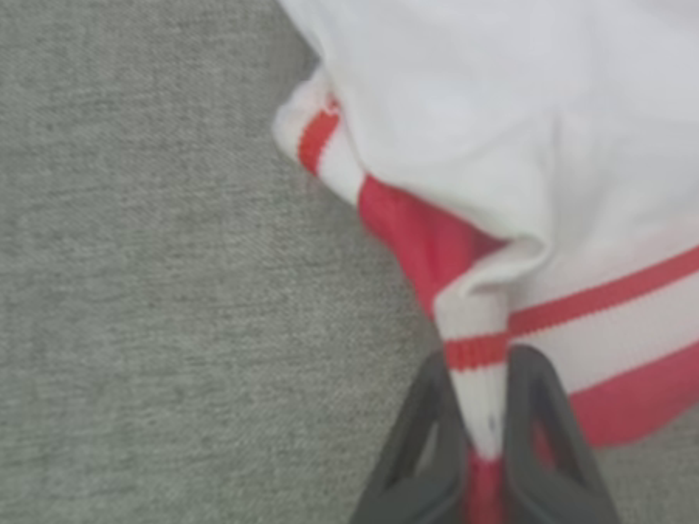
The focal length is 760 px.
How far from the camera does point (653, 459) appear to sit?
5.16 inches

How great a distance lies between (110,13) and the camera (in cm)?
17.8

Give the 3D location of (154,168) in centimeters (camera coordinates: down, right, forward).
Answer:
(-1.8, -3.7, 16.1)

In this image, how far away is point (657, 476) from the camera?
0.130m

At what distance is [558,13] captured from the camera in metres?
0.141

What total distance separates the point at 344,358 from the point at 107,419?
0.137 feet

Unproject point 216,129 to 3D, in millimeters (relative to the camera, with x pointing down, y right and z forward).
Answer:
(-26, -25, 163)

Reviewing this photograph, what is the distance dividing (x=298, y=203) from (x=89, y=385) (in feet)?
0.163

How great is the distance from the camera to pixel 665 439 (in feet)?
0.434

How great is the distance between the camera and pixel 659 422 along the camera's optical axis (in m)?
0.132

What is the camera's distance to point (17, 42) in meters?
0.176

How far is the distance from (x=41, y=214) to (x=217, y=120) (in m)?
0.037

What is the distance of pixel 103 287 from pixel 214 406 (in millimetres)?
31

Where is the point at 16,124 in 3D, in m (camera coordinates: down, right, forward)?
(-0.027, -0.064, 0.168)

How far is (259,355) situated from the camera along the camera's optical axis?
0.144 metres

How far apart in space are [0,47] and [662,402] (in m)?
0.151

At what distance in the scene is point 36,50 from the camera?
175mm
